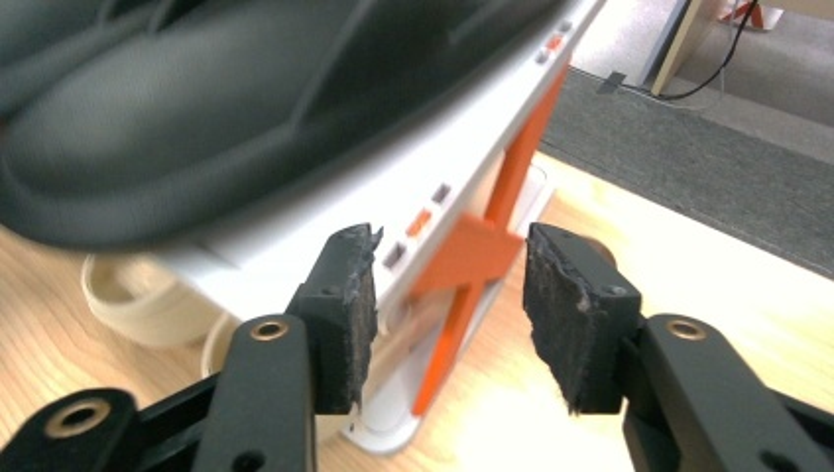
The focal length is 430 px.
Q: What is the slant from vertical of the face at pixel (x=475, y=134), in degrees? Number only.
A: 88
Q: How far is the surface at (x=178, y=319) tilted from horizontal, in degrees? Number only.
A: 82
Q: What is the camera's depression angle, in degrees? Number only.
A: 54
